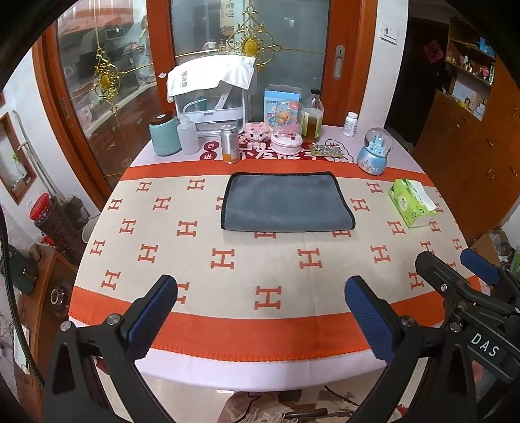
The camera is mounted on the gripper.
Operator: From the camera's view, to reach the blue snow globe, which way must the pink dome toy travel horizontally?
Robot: right
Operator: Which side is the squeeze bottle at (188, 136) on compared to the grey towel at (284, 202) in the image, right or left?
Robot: left
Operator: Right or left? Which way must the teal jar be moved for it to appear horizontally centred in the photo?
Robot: right
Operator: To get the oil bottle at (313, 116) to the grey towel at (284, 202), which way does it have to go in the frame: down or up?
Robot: down
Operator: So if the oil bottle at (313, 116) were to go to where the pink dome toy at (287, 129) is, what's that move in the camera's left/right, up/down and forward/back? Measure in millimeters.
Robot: 93 to the left, 61 down and 10 back
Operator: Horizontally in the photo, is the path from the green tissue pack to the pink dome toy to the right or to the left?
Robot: left
